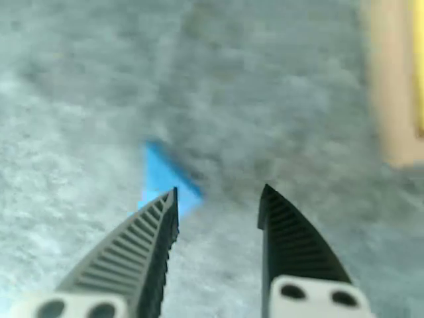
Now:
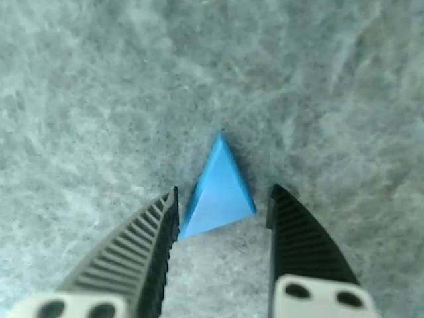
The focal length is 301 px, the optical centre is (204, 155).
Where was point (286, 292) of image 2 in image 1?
on the gripper
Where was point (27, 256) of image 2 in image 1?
[35, 281]
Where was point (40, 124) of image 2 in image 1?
out of view
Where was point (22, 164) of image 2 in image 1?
out of view
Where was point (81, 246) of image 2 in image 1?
[69, 263]
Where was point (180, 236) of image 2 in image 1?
hidden
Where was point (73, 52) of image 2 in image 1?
out of view
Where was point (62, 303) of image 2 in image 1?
on the gripper
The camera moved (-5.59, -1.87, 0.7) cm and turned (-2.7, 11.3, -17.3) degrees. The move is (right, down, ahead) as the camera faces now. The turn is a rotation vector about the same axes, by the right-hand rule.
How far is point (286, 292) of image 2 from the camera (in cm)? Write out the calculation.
In image 1: it moves with the camera, so can't triangulate
Depth ~ 7.4 cm
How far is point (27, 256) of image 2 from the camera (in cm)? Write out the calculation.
In image 1: (35, 281)
Lens distortion: small
Corrected for the turn = (35, 281) rotated by (2.7, -11.3, 17.3) degrees = (-84, 210)
Disparity in x = -84 - 27 = -111 px
Pixels from centre = -84 - 204 = -288 px
Depth = (focal length * move right - pixels from centre * move ahead) / disparity = (301 * (-5.59) - (-288) * 0.7) / (-111) = (-1682.59 - (-201.6)) / (-111) = -1480.99 / (-111) = 13.3 cm
